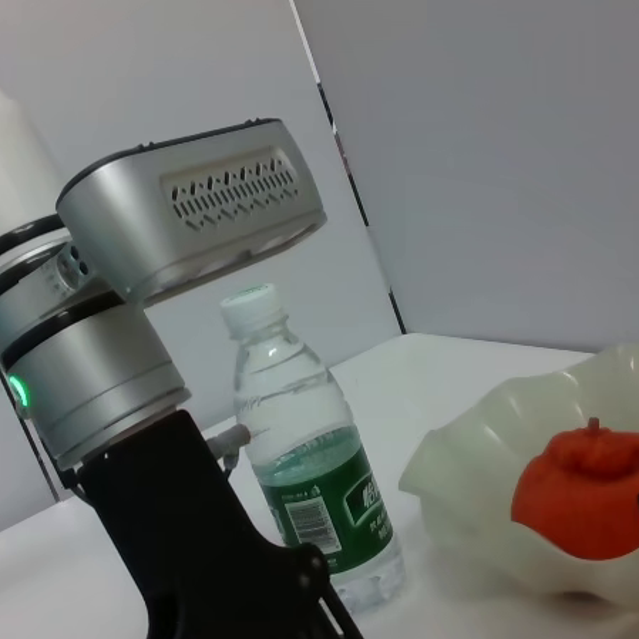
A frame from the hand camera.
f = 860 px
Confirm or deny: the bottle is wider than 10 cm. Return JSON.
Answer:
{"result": false}
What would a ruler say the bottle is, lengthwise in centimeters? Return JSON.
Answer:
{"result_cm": 17.9}
